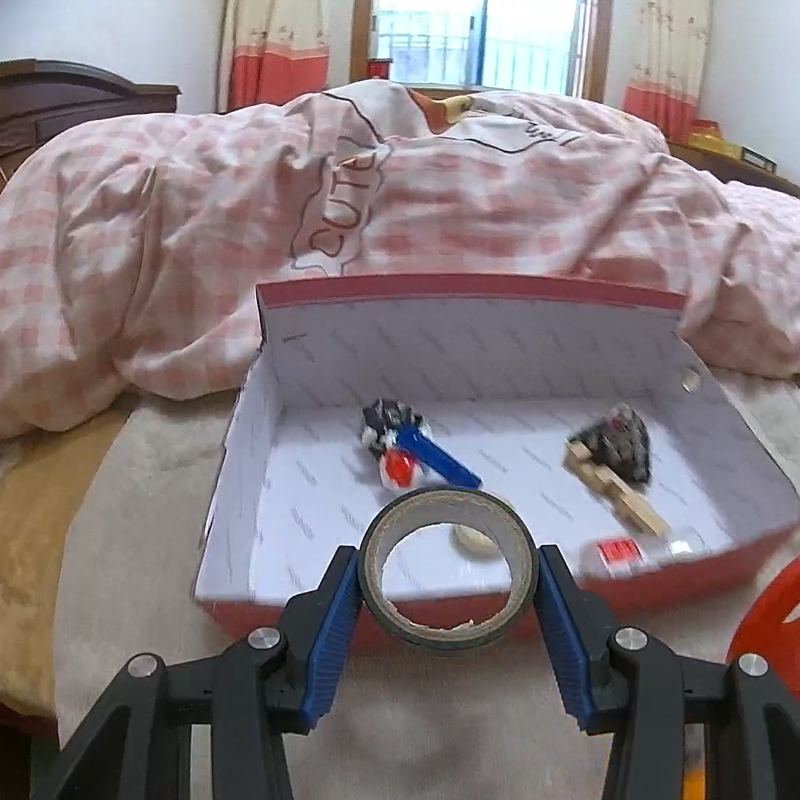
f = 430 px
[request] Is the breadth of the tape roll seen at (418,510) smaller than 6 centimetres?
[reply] yes
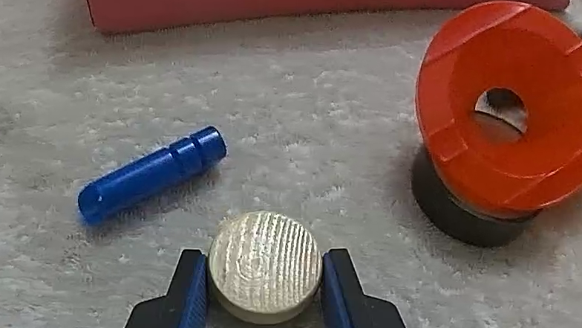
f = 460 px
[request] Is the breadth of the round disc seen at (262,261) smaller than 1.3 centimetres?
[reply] no
